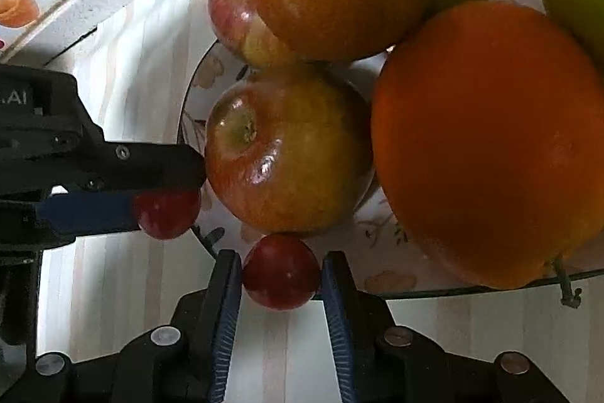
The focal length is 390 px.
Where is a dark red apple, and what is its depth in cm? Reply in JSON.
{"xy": [287, 137], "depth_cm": 12.1}
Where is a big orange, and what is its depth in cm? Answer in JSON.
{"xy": [496, 134], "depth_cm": 7.7}
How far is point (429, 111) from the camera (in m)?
0.089
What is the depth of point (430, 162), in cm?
8.9
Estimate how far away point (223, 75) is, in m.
0.205
